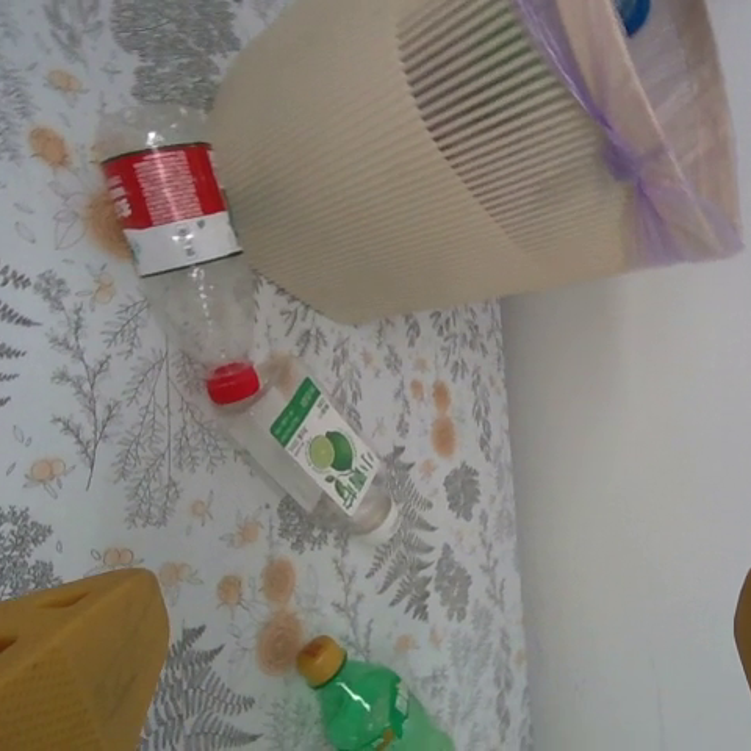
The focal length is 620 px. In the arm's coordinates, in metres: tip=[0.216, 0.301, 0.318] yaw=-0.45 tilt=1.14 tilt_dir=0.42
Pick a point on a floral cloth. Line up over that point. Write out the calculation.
Floral cloth: pixel (39, 390)
Where the gripper would land: left of the image
Error right in the image ≈ 0.044 m
Error up in the image ≈ 0.097 m
Image right, in the arm's axes = (cos(yaw), sin(yaw)) = (cos(-0.45), sin(-0.45)) = (0.900, -0.435)
Image up, in the arm's axes = (-sin(yaw), cos(yaw)) = (0.435, 0.900)
Move = error right × image right + error up × image up = 0.044 × (0.900, -0.435) + 0.097 × (0.435, 0.900) = (0.082, 0.068) m
New position = tip + move = (0.216, 0.301) + (0.082, 0.068) = (0.298, 0.369) m
Length of the move = √(0.082² + 0.068²) = 0.107 m
Lined up before the move (within 0.02 m)? 0.107 ≥ 0.02, so no
